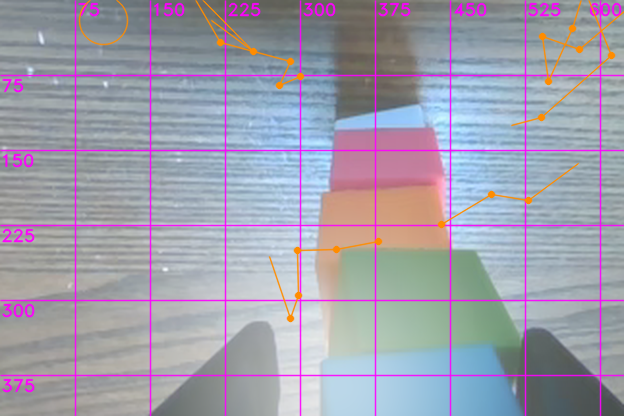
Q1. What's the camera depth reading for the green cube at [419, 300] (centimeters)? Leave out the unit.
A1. 10

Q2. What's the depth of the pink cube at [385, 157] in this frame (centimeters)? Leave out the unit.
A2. 15

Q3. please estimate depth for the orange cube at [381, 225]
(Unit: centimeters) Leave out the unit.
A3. 13

